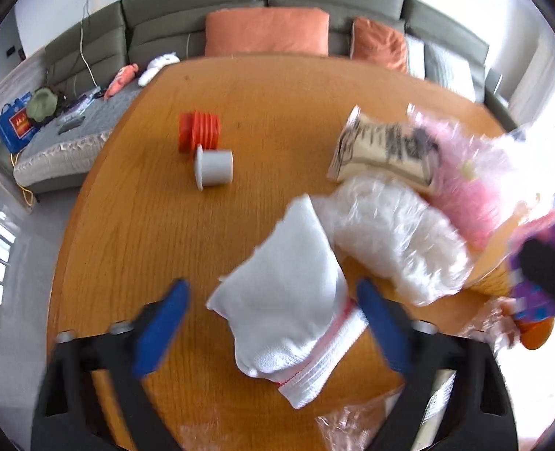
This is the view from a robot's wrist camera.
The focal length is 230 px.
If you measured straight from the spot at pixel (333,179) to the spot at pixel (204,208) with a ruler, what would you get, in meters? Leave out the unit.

0.102

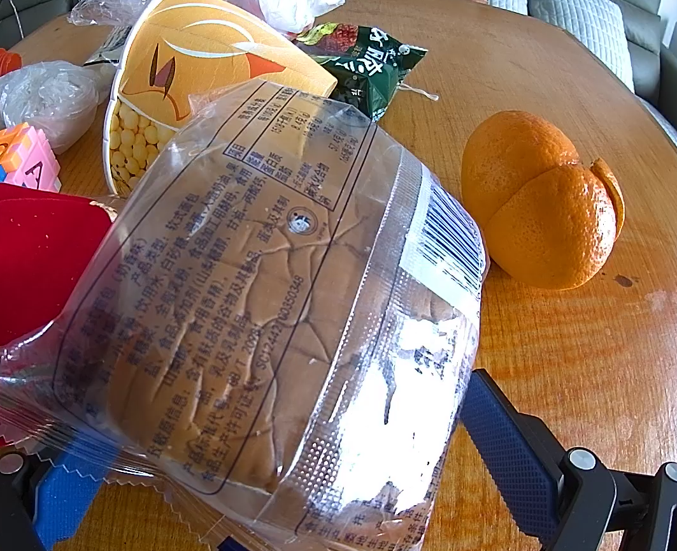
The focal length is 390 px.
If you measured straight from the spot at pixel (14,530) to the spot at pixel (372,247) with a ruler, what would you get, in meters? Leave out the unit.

0.086

